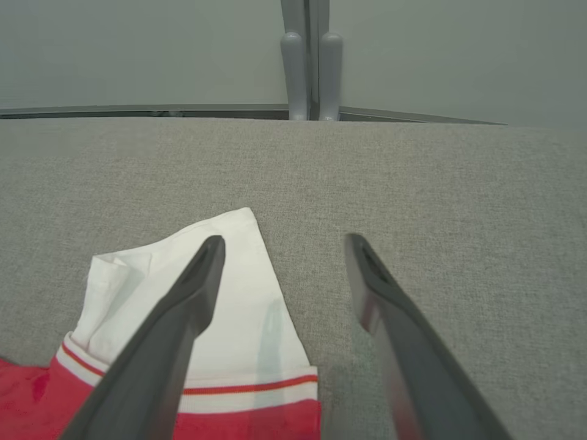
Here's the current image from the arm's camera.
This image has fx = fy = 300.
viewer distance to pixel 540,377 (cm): 17.1
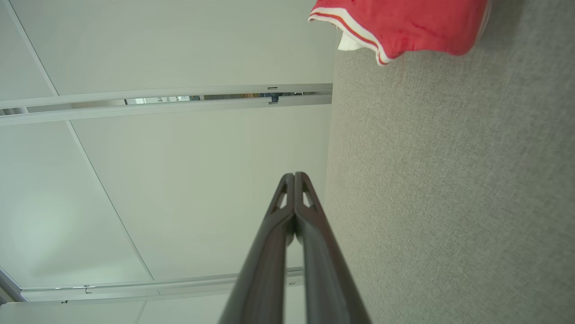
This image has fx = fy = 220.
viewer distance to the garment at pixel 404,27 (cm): 13.2
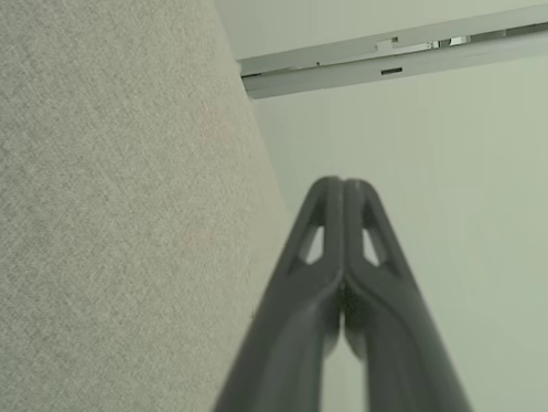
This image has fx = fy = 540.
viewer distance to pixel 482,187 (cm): 93.7
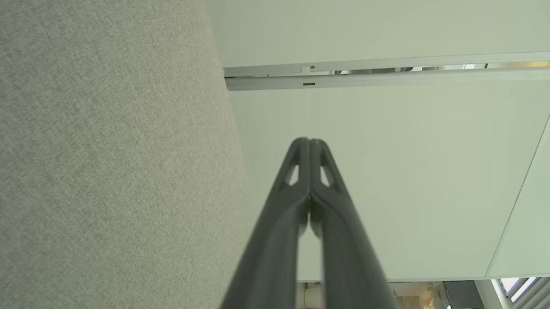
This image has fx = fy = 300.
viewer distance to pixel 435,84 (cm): 78.1
